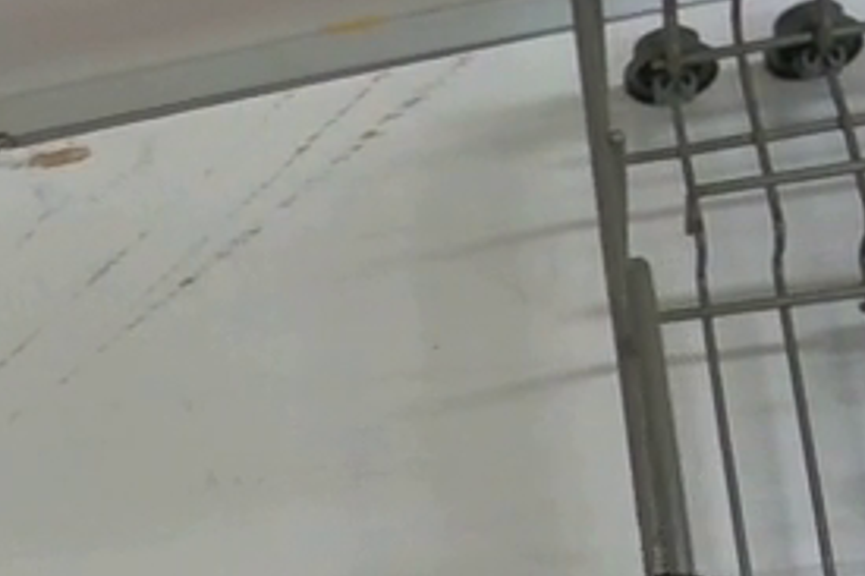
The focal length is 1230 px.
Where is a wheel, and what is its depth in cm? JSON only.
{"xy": [825, 42], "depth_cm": 44.9}
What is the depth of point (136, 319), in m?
0.520
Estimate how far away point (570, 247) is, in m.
0.484
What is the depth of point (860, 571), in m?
0.424
